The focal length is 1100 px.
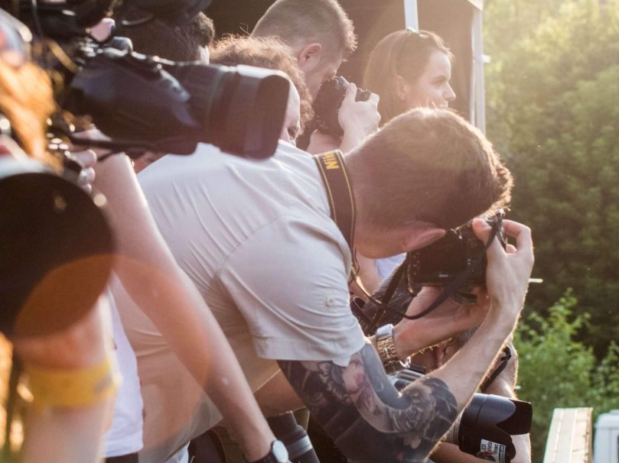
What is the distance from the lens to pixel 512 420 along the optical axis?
8.60 feet

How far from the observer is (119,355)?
2.17 m

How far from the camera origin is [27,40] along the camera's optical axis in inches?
43.2

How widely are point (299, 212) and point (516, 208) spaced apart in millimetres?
19915

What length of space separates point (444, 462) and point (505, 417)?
49 cm

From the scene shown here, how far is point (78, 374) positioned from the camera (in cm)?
118

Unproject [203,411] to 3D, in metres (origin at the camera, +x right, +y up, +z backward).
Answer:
(-0.22, -0.38, -2.30)

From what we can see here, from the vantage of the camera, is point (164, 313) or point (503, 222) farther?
point (503, 222)

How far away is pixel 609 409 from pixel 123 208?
1531 centimetres

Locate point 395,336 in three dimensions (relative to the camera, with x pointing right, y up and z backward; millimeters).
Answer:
(211, -256, -2682)

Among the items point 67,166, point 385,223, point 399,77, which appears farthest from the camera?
point 399,77

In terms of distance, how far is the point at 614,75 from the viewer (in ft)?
72.7

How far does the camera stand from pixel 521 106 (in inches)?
916

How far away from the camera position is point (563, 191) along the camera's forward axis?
2127cm

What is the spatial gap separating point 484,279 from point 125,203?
3.09 ft

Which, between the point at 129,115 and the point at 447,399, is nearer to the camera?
the point at 129,115

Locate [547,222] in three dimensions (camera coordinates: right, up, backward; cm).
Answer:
(456, 17, -2105)

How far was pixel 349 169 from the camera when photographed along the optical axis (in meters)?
2.36

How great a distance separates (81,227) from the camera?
962 millimetres

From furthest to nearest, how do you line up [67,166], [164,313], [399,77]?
[399,77] → [164,313] → [67,166]

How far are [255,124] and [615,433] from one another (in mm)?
11812

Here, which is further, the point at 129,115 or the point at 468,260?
the point at 468,260

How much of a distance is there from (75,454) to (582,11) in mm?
24228
